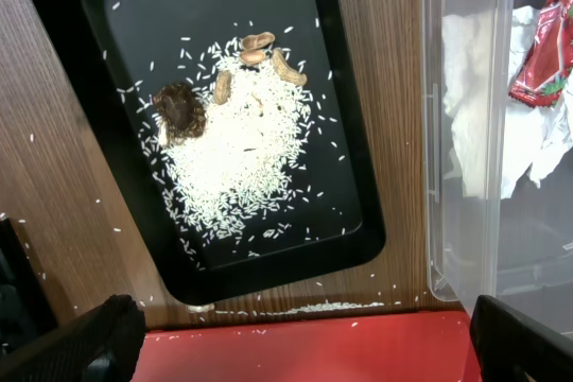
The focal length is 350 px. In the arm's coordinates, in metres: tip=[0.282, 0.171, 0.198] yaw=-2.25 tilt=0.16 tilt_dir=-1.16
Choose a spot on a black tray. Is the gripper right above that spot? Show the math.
Black tray: pixel (138, 31)
Spot straight below the gripper: (288, 155)
Gap right in the image ~ -0.112 m
Gap up in the image ~ 0.096 m
Image right, in the arm's axes = (cos(yaw), sin(yaw)) = (cos(-2.25), sin(-2.25)) = (-0.628, -0.778)
Image up, in the arm's axes = (-sin(yaw), cos(yaw)) = (0.778, -0.628)
Move = gap right * image right + gap up * image up = -0.112 * (-0.628, -0.778) + 0.096 * (0.778, -0.628) = (0.145, 0.027) m
Target = tip + move = (0.282, 0.171) + (0.145, 0.027) = (0.427, 0.198) m
Length of the move = sqrt(0.145**2 + 0.027**2) = 0.147 m
Lined up (within 0.02 m)? 0.147 >= 0.02, so no
